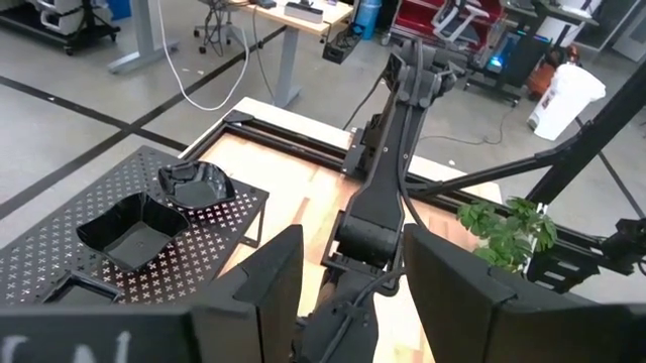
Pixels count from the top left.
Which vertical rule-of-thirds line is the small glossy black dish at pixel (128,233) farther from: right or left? Right.
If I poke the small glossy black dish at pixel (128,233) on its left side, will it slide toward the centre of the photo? Yes.
